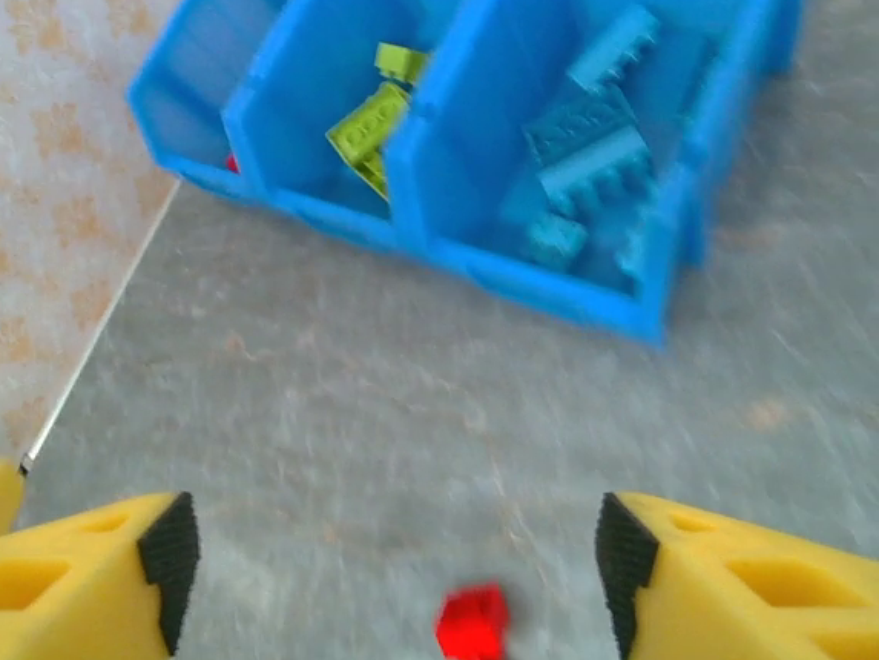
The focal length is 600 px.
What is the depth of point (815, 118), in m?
0.346
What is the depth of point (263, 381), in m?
0.471
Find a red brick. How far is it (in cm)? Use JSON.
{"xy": [474, 625], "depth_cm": 30.4}
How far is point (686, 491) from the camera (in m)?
0.310
